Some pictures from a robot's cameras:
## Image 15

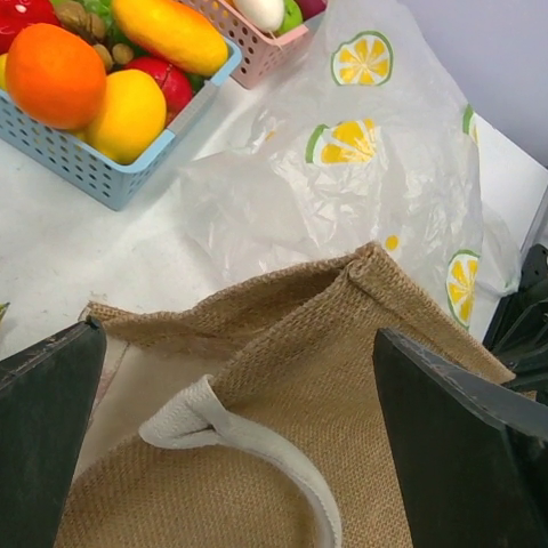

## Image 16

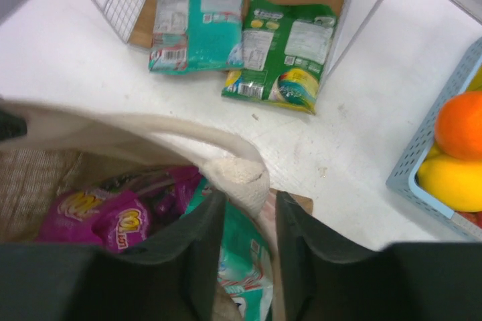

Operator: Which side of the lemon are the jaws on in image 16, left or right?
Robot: left
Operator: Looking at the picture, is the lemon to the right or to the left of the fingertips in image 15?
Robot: left
